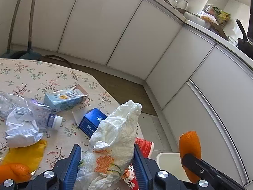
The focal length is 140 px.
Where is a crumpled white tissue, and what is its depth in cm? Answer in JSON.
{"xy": [115, 137], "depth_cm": 10.5}
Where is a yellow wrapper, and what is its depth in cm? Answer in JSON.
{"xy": [27, 154], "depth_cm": 23.8}
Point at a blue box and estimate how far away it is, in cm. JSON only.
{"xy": [92, 120], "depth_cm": 33.6}
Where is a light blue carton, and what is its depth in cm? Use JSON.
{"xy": [63, 99], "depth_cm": 34.0}
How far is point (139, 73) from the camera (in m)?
1.179
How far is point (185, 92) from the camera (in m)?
0.804
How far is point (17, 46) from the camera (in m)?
0.804
